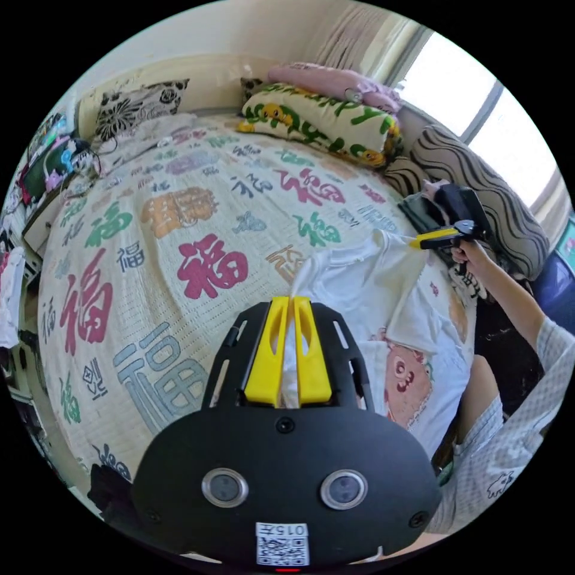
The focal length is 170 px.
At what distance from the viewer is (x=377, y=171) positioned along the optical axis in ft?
2.819

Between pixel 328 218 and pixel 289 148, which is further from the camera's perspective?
pixel 289 148

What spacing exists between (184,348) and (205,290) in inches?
4.21

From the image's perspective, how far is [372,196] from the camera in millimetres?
625

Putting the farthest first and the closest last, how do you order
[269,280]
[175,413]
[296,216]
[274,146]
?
[274,146], [296,216], [269,280], [175,413]

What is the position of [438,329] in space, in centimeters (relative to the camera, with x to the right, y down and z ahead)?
(46.7, 11.2, 39.5)

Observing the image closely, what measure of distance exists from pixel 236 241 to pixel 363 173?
87.8cm

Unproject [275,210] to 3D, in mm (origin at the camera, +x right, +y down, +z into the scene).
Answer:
(-35, -216, 407)

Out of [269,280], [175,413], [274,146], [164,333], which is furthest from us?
[274,146]

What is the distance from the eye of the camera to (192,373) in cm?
22.3

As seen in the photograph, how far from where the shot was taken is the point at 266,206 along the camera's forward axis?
406 mm

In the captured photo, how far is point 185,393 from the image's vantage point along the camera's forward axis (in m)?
0.208

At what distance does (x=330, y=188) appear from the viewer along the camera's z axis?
0.533 metres

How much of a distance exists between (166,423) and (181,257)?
0.997 ft

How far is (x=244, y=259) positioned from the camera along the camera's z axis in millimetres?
328

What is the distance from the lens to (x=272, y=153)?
573mm

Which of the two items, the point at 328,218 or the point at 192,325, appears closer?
the point at 192,325

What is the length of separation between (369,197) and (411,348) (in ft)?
2.027

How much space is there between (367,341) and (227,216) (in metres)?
0.422

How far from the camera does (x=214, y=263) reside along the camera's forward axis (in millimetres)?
309

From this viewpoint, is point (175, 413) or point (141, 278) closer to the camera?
point (175, 413)

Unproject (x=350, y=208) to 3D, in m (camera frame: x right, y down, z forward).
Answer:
(0.206, -0.286, 0.505)

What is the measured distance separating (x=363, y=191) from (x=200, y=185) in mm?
642
